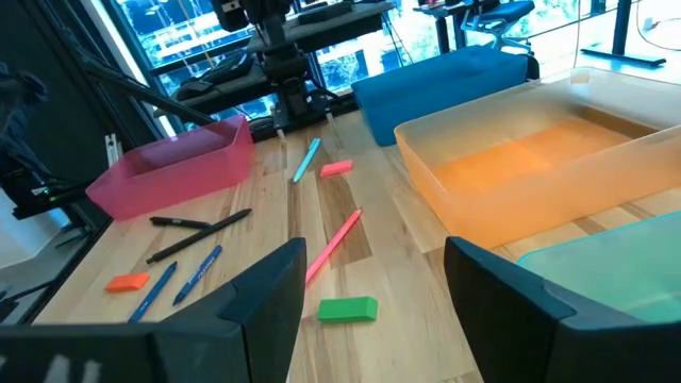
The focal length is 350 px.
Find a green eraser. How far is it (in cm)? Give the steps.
Location: (344, 310)
Edge pixels: (318, 312), (377, 308)
Size in pixels = sqrt((377 - 318)^2 + (312 - 308)^2) = 59 px
Actual size ≈ 5.1 cm
Depth = focal length * actual size / size in pixels = 350 * 5.1 / 59 = 30.3 cm
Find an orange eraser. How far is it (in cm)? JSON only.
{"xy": [129, 282], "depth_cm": 40.5}
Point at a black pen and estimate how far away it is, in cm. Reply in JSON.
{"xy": [237, 216], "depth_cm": 47.3}
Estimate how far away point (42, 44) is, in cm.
60.2
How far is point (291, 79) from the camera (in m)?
0.688
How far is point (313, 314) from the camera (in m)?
0.300
